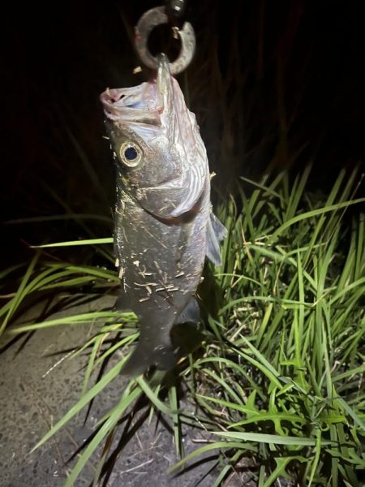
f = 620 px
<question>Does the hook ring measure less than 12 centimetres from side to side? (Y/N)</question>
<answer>Y.</answer>
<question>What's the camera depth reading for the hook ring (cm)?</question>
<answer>56.8</answer>
